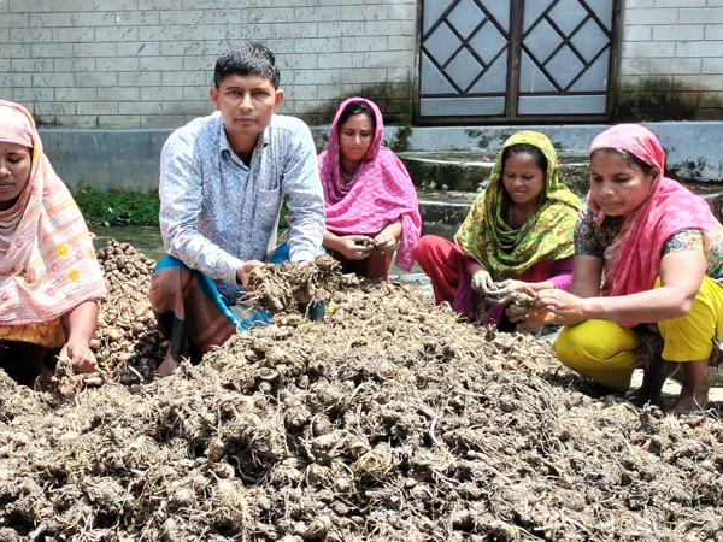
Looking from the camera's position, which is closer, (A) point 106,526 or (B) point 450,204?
(A) point 106,526

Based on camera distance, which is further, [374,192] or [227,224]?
[374,192]

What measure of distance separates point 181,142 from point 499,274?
184 cm

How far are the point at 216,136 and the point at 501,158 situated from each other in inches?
60.7

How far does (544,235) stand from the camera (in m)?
4.01

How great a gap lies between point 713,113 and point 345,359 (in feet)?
20.5

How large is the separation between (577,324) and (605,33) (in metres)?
5.19

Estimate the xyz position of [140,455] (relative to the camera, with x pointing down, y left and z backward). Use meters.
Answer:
(0.53, 0.64, -2.18)

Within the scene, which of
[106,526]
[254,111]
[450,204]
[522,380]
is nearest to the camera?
[106,526]

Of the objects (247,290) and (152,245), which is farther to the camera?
(152,245)

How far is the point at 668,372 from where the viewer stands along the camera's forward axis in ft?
10.7

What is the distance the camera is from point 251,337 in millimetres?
2674

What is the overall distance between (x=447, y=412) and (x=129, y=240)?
5482mm

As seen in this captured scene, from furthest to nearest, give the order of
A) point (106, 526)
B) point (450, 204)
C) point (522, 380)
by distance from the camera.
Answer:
point (450, 204) → point (522, 380) → point (106, 526)

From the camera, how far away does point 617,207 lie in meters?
3.07

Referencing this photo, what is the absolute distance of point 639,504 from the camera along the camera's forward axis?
7.65ft

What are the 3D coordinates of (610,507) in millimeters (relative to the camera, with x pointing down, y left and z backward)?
(707, -742, -2310)

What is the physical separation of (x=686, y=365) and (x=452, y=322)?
1138 millimetres

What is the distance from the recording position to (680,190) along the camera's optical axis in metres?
3.08

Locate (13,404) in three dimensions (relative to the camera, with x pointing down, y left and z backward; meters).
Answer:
(0.53, 1.37, -2.97)

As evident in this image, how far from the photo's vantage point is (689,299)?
9.40 ft

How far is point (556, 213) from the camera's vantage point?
158 inches

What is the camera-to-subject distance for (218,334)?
335cm
